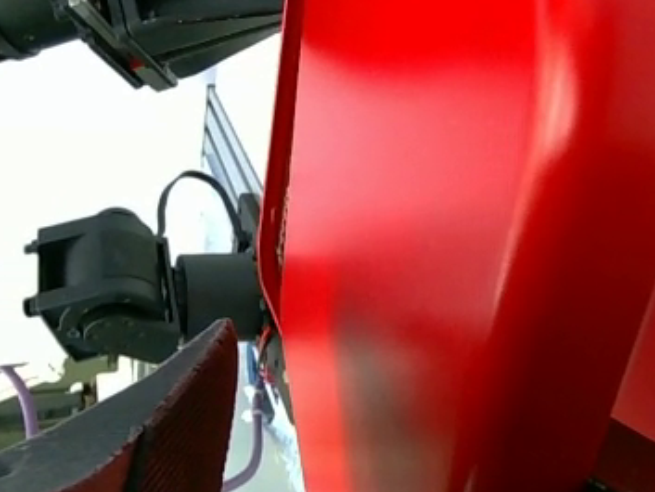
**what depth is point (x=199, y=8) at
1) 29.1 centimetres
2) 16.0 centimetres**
1)

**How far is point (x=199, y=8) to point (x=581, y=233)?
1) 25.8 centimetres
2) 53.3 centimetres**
1)

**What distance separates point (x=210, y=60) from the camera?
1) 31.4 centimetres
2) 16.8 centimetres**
1)

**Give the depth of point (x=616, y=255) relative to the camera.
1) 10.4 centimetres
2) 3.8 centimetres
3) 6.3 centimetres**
3)

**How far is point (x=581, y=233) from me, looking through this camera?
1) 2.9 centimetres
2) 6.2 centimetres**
2)

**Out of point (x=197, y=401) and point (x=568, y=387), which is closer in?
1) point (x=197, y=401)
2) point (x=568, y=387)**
2)

